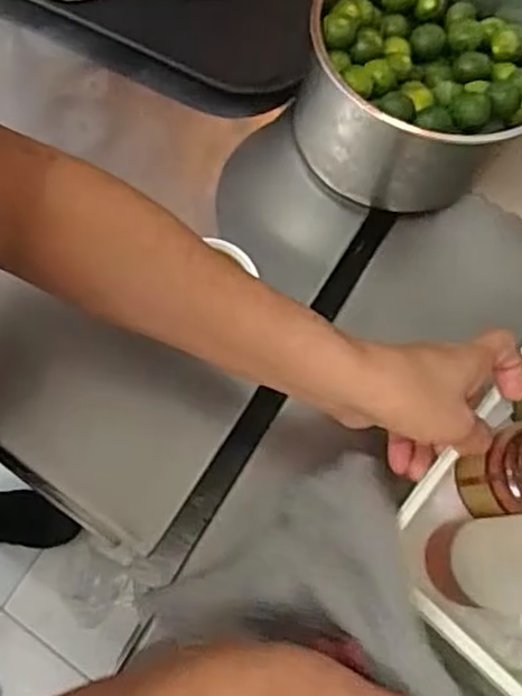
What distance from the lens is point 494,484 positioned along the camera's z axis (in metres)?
0.47

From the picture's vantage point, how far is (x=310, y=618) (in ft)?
1.39

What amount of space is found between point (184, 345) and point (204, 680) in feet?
0.56

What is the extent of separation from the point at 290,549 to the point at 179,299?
166mm

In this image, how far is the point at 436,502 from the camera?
1.616 feet

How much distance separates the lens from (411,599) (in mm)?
428

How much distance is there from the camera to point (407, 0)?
53.0cm

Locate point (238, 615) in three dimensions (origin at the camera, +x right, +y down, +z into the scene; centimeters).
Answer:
(-1.8, 15.4, 43.3)

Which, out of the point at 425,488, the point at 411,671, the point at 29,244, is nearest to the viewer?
the point at 29,244

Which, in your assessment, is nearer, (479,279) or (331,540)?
(331,540)

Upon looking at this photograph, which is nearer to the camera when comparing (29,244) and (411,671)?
(29,244)

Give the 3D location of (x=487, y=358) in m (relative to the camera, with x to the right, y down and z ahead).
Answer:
(0.128, 0.002, 0.441)

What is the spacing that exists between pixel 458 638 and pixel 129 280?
0.891 ft

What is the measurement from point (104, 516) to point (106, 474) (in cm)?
2.8

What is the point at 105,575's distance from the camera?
2.548 ft

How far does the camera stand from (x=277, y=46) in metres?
0.61

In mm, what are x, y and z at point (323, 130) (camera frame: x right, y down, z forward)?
(44, -163, 514)

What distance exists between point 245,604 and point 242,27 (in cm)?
48.1

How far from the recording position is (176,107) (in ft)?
1.81

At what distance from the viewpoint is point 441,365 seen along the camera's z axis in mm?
419

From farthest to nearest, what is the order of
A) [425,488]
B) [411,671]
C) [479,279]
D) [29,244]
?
[479,279] → [425,488] → [411,671] → [29,244]

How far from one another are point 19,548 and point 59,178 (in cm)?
105.2
